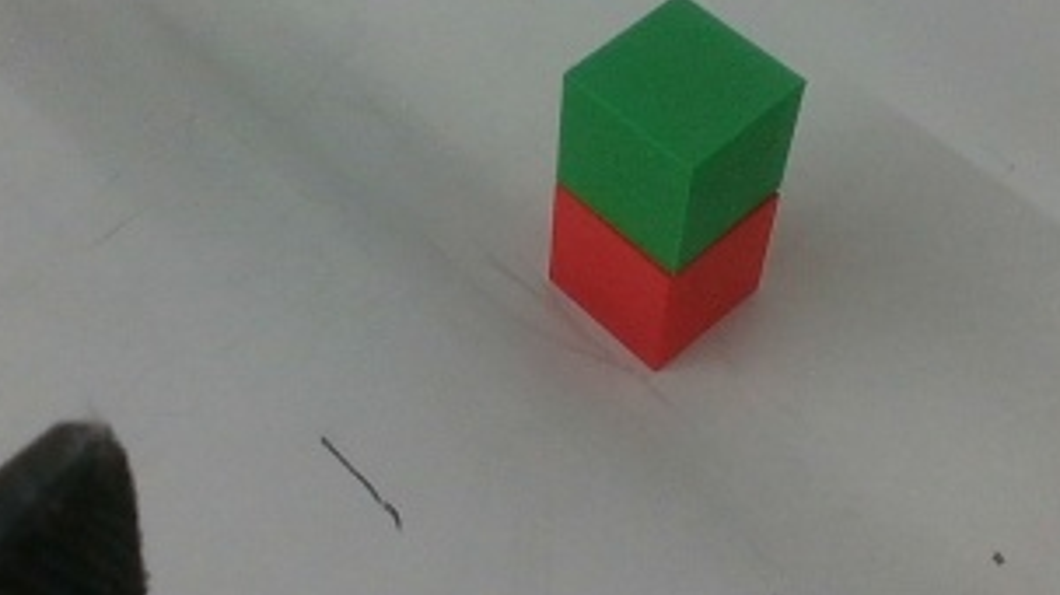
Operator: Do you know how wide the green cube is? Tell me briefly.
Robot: About 6.8 cm, judging by the image.
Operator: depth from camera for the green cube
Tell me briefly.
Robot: Roughly 44.5 cm.
